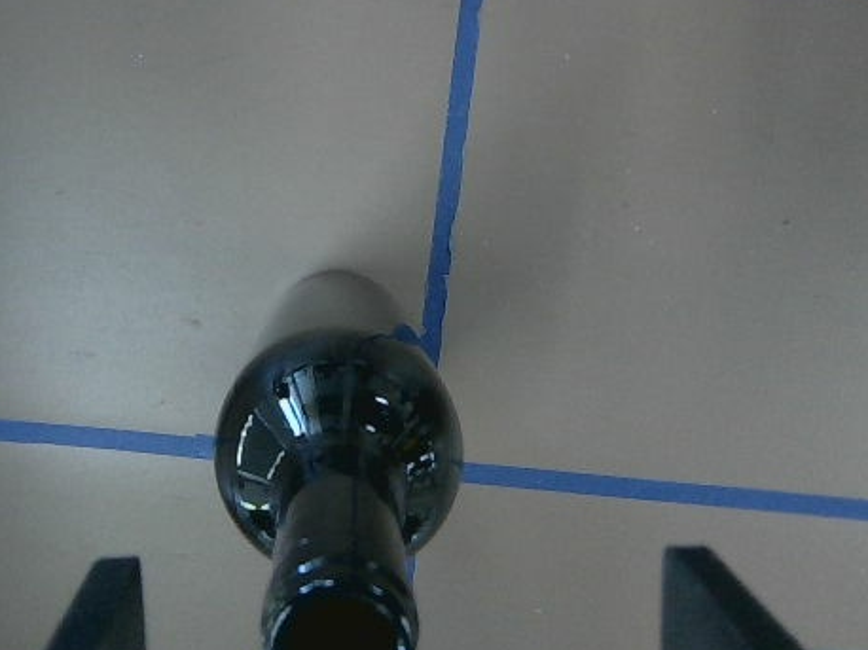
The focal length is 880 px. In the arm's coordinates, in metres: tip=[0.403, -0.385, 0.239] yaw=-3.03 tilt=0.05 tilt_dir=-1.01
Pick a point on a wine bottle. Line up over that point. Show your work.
Wine bottle: pixel (328, 434)
Spot straight below the gripper: (393, 533)
Error right in the image ≈ -0.015 m
Error up in the image ≈ 0.007 m
Image right, in the arm's axes = (cos(yaw), sin(yaw)) = (cos(-3.03), sin(-3.03)) = (-0.994, -0.111)
Image up, in the arm's axes = (-sin(yaw), cos(yaw)) = (0.111, -0.994)
Move = error right · image right + error up · image up = -0.015 · (-0.994, -0.111) + 0.007 · (0.111, -0.994) = (0.016, -0.005) m
Goal = tip + move = (0.403, -0.385) + (0.016, -0.005) = (0.419, -0.390) m
Distance to move = √(0.016² + (-0.005)²) = 0.017 m
Lined up before the move (within 0.02 m)? 0.017 < 0.02, so yes
